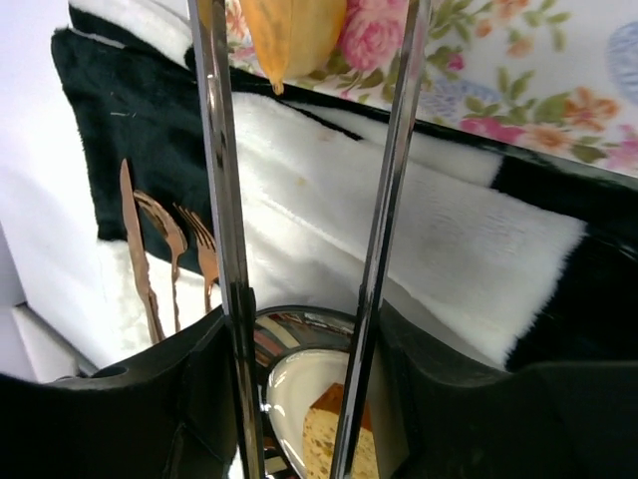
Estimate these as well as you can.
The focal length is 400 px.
The additional distance from the camera to the spot at (70, 101), beyond the spot at (384, 222), is 3.7 inches.
Relative to the camera, the spot at (435, 64) sits at a depth of 5.5 inches.
As far as I can tell, the spot at (37, 354) is 25.7 inches from the camera.
The straight-line distance between the spot at (37, 354) and the spot at (107, 250) is 19.3 inches.
Between the spot at (107, 250) and the spot at (268, 207), the more distant from the lens is the spot at (107, 250).
